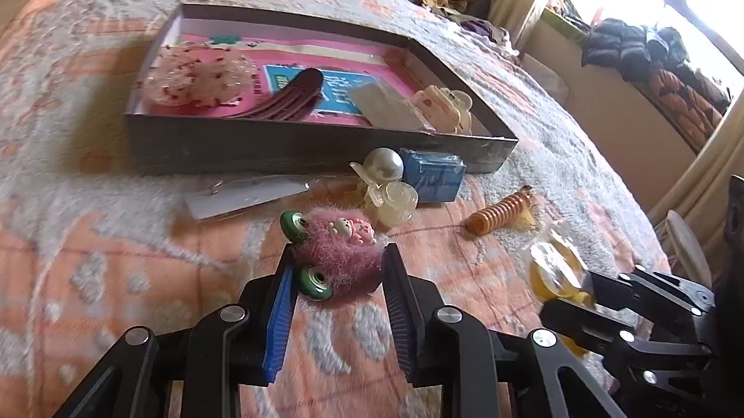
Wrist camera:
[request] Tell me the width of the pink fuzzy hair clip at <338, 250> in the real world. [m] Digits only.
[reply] 0.031
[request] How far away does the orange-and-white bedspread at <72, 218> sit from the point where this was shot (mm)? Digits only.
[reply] 123
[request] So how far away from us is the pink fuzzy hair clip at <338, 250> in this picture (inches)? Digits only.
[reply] 4.1
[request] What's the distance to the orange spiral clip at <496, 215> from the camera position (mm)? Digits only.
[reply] 215
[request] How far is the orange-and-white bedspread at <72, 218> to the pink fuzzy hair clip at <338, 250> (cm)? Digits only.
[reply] 13.9
